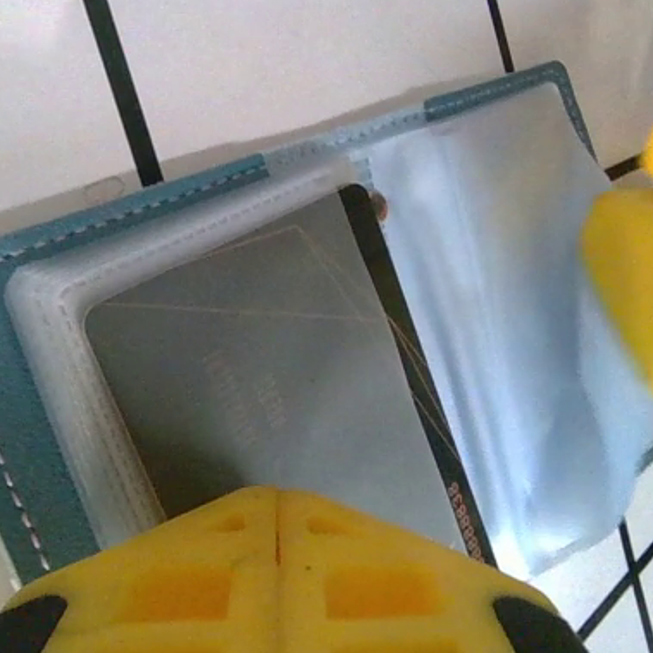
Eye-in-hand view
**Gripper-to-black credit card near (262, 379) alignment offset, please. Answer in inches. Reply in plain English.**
The sideways and vertical offset from the gripper's axis to the black credit card near (262, 379) is 0.0 inches to the left and 0.5 inches up.

